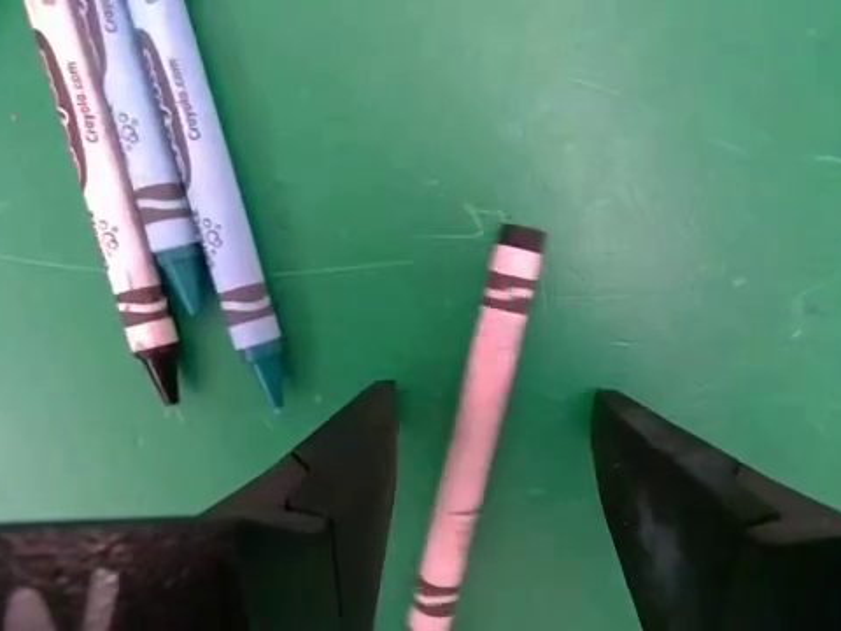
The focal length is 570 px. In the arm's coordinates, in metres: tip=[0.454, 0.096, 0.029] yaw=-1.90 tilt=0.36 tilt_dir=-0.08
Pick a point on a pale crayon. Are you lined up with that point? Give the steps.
Pale crayon: at (475, 386)
Spot straight below the gripper: (499, 414)
Offset right in the picture: about -0.004 m
Offset up in the picture: about 0.006 m
Picture right, in the arm's axes = (cos(yaw), sin(yaw)) = (cos(-1.90), sin(-1.90)) = (-0.323, -0.946)
Picture up, in the arm's axes = (-sin(yaw), cos(yaw)) = (0.946, -0.323)
Move = offset right * picture right + offset up * picture up = -0.004 * (-0.323, -0.946) + 0.006 * (0.946, -0.323) = (0.007, 0.002) m
New position = tip + move = (0.454, 0.096) + (0.007, 0.002) = (0.461, 0.098) m
Length of the move = sqrt(0.007^2 + 0.002^2) = 0.007 m
Lined up (within 0.02 m)? 0.007 < 0.02, so yes
